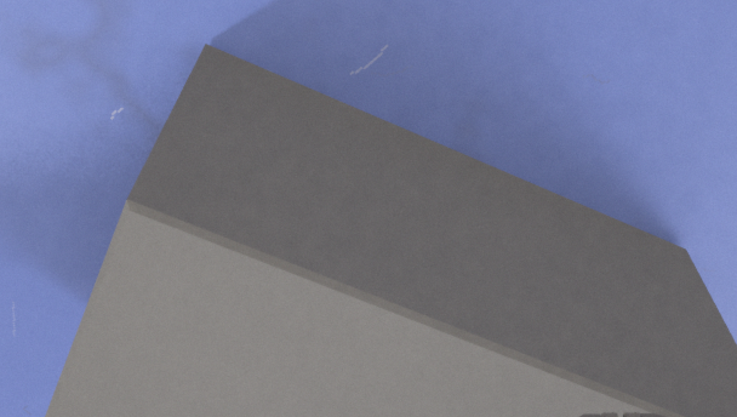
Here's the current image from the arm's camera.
- If I drew a straight line from the box located at (372, 325) to point (324, 180), how long would it be?
A. 0.6 inches B. 1.1 inches C. 0.4 inches
- B
- What's the z-distance of the box located at (372, 325) from the camera?
A. 2.6 inches B. 8.0 inches C. 4.6 inches D. 13.9 inches
- C
- Say the depth of point (423, 201).
A. 5.6 inches B. 10.8 inches
- A
